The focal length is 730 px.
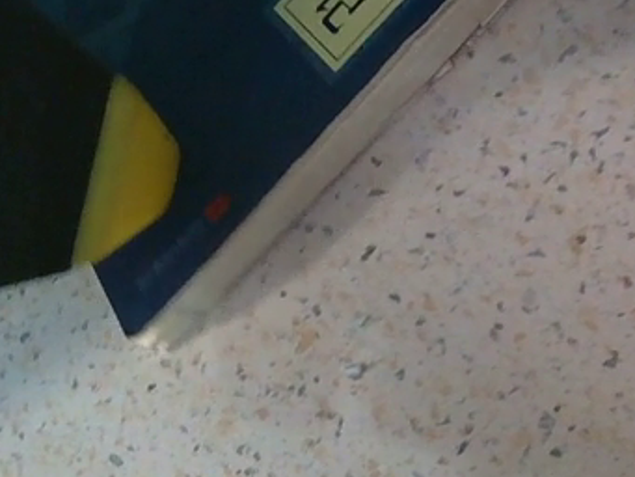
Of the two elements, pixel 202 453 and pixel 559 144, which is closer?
pixel 559 144

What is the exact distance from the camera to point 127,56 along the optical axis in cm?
20.1

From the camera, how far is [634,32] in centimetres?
15.2

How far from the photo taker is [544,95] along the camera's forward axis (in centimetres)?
15.7

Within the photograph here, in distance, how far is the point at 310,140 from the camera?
0.166m

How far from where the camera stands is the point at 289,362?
16.9 cm

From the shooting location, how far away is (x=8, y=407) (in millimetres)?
206

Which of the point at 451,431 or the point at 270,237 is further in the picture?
the point at 270,237

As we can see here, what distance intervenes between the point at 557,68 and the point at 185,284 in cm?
9.7

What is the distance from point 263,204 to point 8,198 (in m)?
0.058

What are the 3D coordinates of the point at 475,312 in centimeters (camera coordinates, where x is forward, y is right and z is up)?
(15.2, 3.4, -1.6)

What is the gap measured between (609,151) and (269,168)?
0.245 ft

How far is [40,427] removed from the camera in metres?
0.198

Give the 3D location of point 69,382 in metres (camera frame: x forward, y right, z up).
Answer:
(0.198, -0.064, -0.038)

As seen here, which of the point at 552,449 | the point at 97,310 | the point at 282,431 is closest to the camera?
the point at 552,449

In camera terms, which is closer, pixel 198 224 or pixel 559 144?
pixel 559 144

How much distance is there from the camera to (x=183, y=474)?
17.5 cm

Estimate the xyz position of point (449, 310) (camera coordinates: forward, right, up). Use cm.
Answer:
(15.4, 2.8, -1.5)

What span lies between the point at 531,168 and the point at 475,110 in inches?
0.77

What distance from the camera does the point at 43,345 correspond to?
0.205 meters

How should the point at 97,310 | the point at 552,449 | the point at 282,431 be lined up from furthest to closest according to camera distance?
the point at 97,310, the point at 282,431, the point at 552,449

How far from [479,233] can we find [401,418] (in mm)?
43

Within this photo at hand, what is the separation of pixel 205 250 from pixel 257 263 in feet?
0.046
